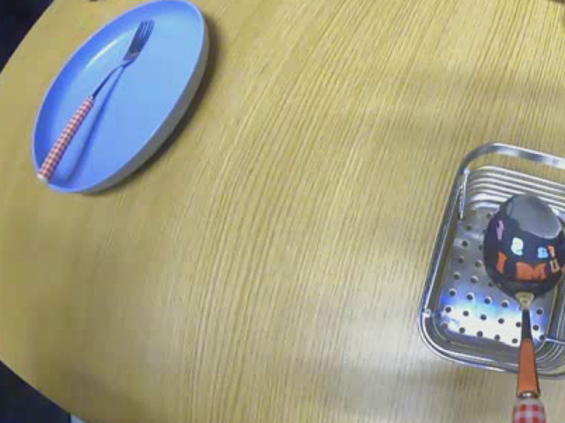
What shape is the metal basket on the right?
A rounded rectangle
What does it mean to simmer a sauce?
Cook it gently, just below boiling
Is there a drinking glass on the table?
No, there isn't.
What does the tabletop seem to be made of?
Wood, or something wood-effect
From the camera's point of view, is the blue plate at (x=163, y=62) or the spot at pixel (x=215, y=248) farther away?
the blue plate at (x=163, y=62)
